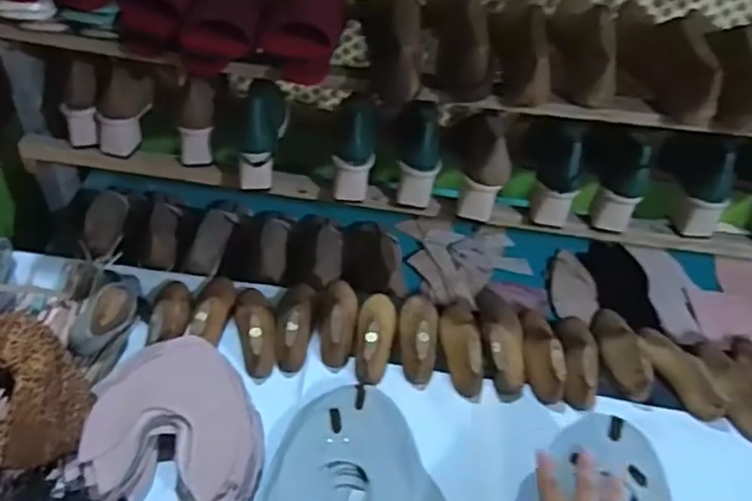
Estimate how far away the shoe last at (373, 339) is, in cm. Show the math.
Opposite edges: (380, 293), (369, 384)
Physical span ≈ 12.1 cm
Apparent span = sqrt((380 - 369)^2 + (384 - 293)^2) = 92 px
Focal length ≈ 640 px
Distance = focal length * physical span / apparent span = 640 * 12.1 / 92 = 84.2 cm
